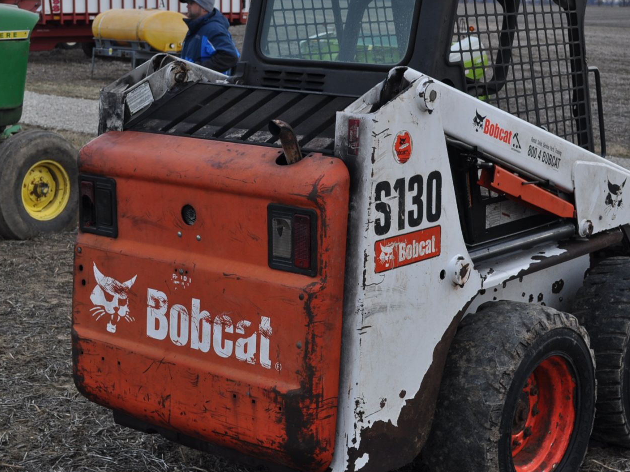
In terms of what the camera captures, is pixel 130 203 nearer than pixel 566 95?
Yes

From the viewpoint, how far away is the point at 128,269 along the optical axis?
11.6 feet

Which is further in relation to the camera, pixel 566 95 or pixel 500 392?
pixel 566 95

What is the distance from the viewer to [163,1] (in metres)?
25.2

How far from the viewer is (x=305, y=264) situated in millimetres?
3048

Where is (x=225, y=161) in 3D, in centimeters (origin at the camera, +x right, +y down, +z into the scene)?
(-29, -24, 326)

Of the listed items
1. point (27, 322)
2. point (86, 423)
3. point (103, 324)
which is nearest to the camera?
point (103, 324)

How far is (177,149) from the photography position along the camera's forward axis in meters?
3.44

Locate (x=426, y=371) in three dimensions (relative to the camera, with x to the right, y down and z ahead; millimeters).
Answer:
(360, 440, 3290)

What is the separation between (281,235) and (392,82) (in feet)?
1.90

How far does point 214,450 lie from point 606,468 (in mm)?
1618

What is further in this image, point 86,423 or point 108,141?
point 86,423

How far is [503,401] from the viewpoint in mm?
3323

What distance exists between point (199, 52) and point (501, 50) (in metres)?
4.37

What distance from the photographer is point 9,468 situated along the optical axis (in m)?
4.08

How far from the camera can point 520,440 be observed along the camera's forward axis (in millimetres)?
3709

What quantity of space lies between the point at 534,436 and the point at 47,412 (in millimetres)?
2195

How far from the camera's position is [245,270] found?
3203mm

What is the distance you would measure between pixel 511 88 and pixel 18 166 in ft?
15.7

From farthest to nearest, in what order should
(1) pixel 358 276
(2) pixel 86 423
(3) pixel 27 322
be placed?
(3) pixel 27 322 > (2) pixel 86 423 > (1) pixel 358 276

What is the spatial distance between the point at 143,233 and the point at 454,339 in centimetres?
112

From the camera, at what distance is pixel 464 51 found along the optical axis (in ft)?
12.0

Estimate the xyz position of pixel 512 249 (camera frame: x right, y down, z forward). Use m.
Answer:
(0.73, 0.05, 3.72)
